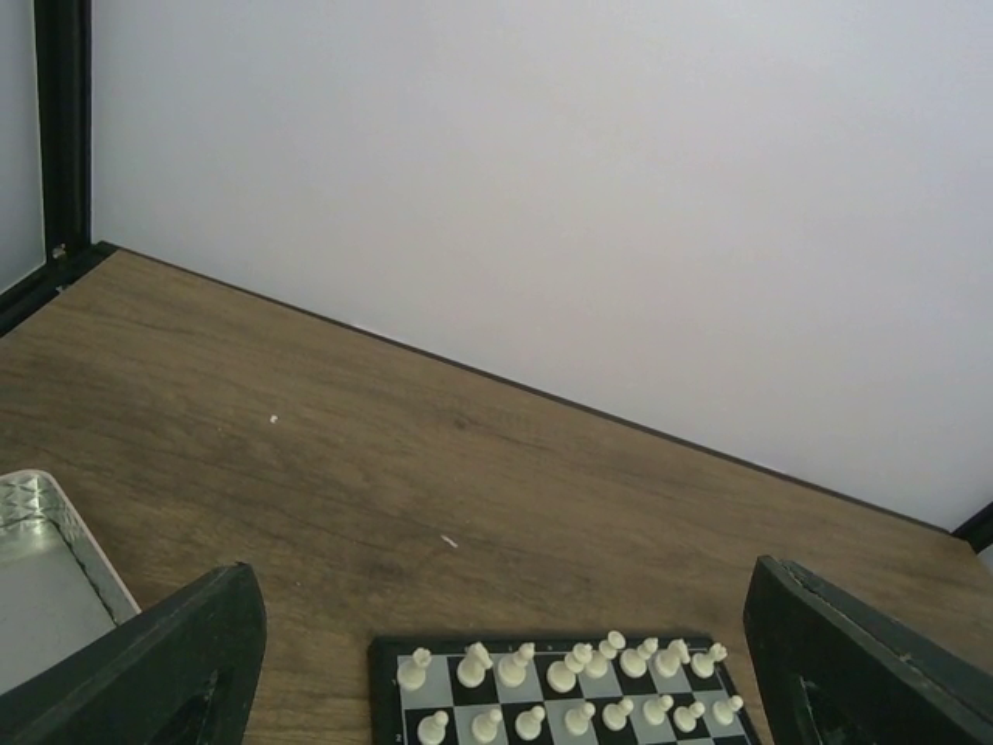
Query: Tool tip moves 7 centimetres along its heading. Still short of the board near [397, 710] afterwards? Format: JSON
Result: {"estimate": true}
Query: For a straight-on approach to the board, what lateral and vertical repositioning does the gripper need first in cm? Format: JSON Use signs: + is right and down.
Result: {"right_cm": -6.3, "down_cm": 25.7}
